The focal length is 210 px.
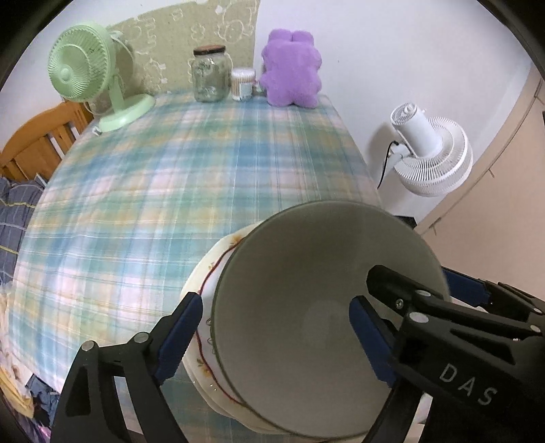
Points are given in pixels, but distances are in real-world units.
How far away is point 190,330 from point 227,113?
42.7 cm

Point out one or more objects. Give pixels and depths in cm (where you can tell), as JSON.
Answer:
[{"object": "wooden chair", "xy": [37, 139]}, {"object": "green fan", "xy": [85, 64]}, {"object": "purple plush", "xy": [291, 68], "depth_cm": 34.4}, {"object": "plaid-covered table", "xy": [170, 170], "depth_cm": 28.8}, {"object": "glass jar", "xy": [209, 75]}, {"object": "cotton-swab tub", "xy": [243, 83], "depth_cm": 37.3}]

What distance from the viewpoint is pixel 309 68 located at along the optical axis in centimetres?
34.6

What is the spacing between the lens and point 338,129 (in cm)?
38.9

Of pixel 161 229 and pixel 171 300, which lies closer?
pixel 171 300

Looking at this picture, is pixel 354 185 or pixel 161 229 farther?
pixel 354 185

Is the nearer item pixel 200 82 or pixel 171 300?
pixel 171 300

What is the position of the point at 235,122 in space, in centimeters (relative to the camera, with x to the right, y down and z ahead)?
(-7.8, -22.9, 36.4)

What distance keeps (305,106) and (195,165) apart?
29.7 centimetres

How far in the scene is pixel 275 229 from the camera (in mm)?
115

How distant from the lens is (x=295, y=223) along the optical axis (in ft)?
0.392

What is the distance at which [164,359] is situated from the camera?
0.061 meters

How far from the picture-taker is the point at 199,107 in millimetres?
390

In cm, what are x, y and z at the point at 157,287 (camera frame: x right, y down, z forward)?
(-13.2, 5.5, 20.5)

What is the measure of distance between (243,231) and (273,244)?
0.305ft

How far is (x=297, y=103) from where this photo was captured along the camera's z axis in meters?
0.410

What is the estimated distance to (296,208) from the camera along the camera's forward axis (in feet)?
0.381

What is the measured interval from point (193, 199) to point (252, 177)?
91 millimetres
